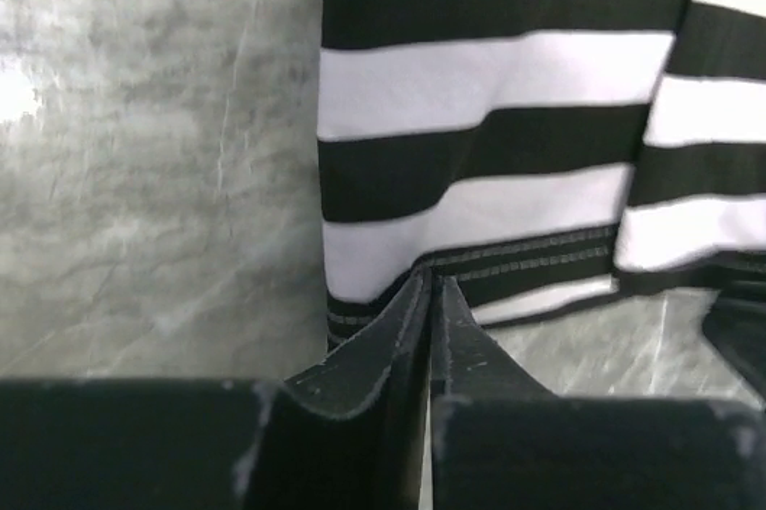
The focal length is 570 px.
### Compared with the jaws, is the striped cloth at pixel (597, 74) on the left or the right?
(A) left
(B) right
(B)

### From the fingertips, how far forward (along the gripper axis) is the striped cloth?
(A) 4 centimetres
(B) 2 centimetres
(A)

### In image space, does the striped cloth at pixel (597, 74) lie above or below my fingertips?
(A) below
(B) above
(B)

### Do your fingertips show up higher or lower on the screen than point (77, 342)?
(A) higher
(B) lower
(A)

